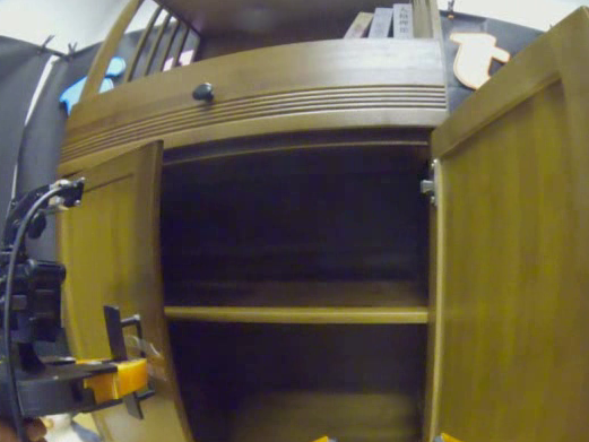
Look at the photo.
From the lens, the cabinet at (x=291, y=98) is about 403 mm away.
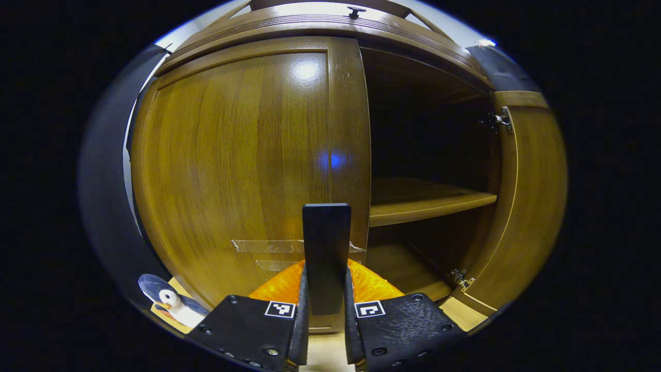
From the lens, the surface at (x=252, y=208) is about 126 mm away.
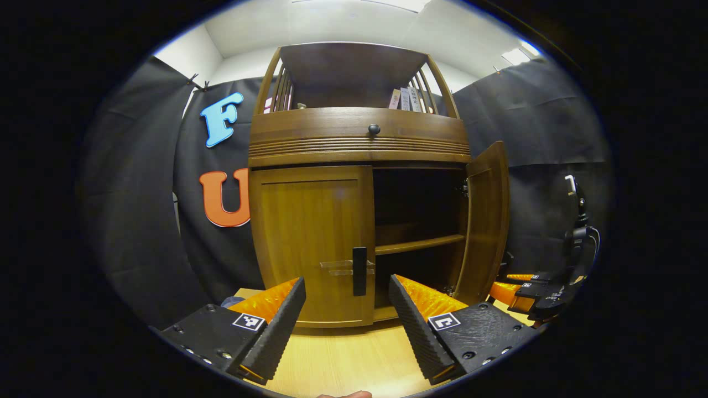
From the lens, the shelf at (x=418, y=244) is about 399 mm away.
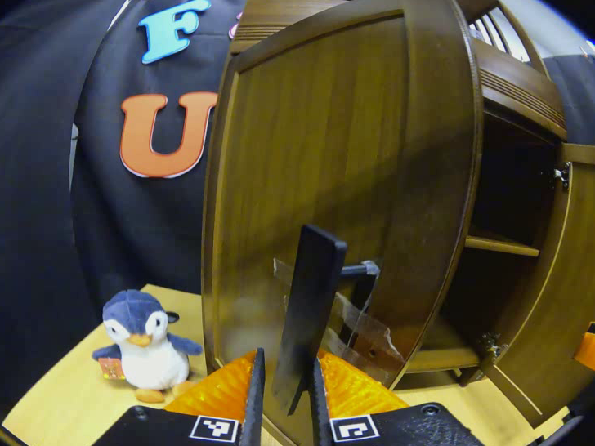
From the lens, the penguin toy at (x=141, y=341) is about 275 mm away.
